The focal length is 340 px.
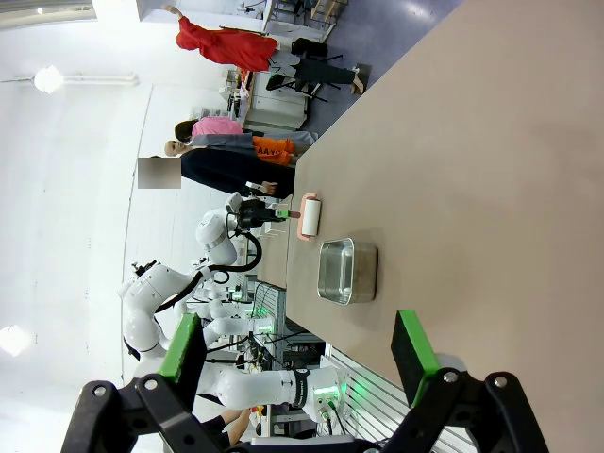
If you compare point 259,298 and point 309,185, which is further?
point 259,298

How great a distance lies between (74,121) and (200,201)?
2.552m

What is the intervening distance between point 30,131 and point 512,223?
623.9 centimetres

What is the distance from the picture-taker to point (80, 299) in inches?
166.45

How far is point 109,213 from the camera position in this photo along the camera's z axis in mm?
4499

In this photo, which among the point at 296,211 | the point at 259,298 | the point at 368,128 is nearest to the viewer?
the point at 368,128

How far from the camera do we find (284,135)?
4.916 meters

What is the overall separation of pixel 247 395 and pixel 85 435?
37.53 inches

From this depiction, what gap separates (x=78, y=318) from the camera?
4.185 m

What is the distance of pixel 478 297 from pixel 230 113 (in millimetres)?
5198

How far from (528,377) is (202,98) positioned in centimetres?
571.2

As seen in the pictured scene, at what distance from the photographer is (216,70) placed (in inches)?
187.62

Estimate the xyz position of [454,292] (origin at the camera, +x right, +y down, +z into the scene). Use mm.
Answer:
(201, 78, 421)

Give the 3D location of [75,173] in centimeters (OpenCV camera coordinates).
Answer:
(-347.0, -91.0, 437.3)

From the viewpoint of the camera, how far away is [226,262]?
1132 mm

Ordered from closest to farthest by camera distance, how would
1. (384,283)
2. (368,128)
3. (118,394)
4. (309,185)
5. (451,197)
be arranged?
(118,394) < (451,197) < (384,283) < (368,128) < (309,185)

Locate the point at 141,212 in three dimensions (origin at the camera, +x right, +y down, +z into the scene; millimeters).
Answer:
(-2372, -295, 4653)

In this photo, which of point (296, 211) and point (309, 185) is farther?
point (296, 211)

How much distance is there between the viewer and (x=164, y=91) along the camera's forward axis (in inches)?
194.90

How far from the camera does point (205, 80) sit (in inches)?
197.08

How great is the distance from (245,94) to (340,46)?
149.8 cm

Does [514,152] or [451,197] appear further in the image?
[451,197]

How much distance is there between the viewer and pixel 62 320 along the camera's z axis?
13.430ft
